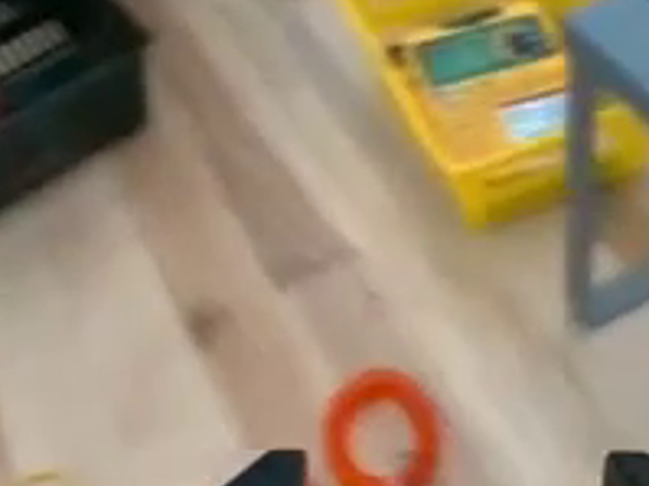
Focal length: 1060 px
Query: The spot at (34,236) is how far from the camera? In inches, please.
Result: ~20.5 inches.
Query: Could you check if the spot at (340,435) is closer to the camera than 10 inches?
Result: No.
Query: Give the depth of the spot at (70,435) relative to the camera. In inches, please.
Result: ~17.4 inches.
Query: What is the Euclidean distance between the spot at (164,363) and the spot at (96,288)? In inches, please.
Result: ~2.3 inches.
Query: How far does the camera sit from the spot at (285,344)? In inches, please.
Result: ~17.7 inches.
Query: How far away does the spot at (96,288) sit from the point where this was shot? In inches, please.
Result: ~19.3 inches.
